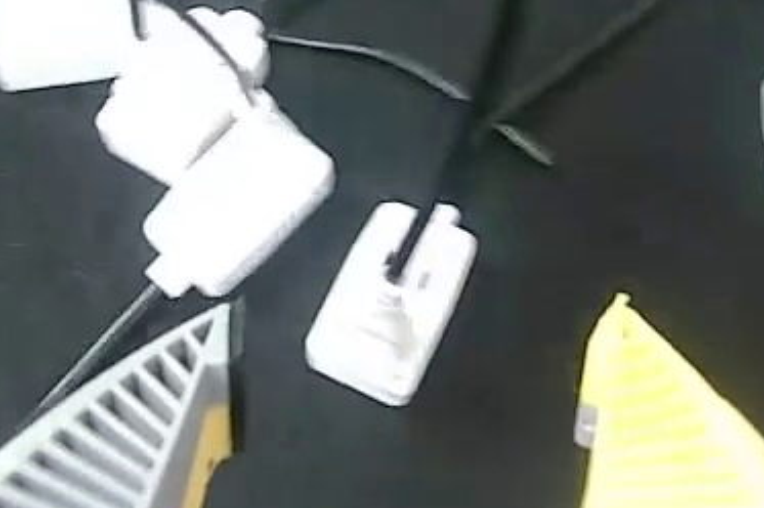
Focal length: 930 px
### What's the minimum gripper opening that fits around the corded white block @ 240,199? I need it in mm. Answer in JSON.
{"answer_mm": 34}

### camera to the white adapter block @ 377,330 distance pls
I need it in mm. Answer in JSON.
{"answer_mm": 234}

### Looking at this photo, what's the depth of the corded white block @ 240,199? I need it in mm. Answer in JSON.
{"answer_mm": 253}

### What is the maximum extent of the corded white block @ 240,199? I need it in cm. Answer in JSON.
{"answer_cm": 5.7}

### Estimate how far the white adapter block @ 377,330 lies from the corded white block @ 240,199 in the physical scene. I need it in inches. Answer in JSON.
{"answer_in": 2.0}

